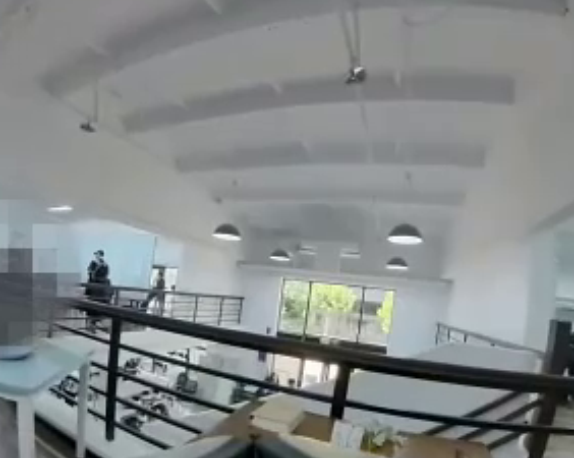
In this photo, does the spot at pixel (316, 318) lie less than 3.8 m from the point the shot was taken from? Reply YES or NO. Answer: NO
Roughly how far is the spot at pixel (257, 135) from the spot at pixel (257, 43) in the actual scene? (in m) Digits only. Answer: 1.95
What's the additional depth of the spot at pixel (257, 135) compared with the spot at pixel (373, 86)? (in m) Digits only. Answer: 1.39
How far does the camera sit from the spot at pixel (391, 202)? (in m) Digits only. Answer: 5.92
